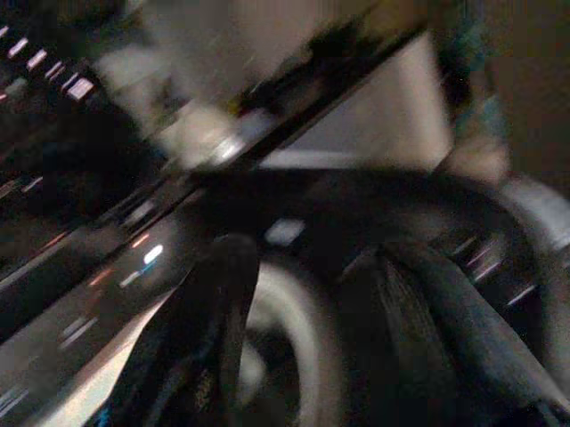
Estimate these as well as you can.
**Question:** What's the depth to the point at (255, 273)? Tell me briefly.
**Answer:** I'd say 0.094 metres.

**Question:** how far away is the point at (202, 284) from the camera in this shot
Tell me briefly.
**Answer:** The point at (202, 284) sits about 0.074 metres away.

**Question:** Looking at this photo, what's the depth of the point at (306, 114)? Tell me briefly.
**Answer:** Roughly 0.950 metres.

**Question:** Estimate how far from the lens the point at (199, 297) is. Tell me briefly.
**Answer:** 0.070 metres or so.

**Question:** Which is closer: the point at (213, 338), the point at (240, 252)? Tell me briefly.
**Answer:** The point at (213, 338) is nearer.

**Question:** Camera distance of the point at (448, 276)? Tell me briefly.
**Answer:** About 0.073 metres from the camera.

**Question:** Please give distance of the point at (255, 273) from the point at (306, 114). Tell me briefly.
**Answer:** Just about 0.900 metres.

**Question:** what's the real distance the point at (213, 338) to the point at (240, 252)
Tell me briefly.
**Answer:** Estimated: 0.028 metres.

